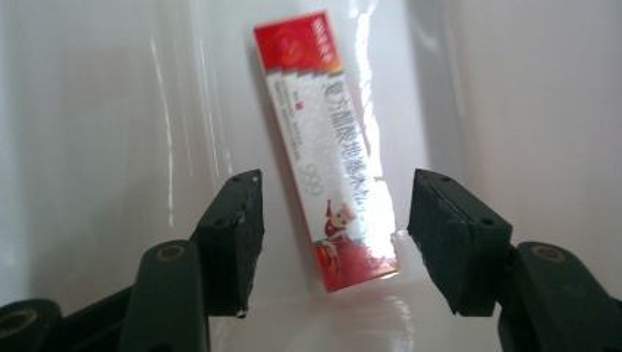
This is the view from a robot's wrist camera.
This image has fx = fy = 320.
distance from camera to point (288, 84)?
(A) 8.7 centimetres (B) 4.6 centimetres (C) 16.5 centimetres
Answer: (C) 16.5 centimetres
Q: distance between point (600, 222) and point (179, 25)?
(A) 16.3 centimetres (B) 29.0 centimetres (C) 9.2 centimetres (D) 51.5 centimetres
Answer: (B) 29.0 centimetres
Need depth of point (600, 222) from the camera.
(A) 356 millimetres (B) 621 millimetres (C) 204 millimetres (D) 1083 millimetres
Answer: (C) 204 millimetres
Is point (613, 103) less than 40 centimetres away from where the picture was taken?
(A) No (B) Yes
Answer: (B) Yes
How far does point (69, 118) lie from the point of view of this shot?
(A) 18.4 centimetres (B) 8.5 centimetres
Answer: (A) 18.4 centimetres
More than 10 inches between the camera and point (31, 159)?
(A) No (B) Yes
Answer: (A) No
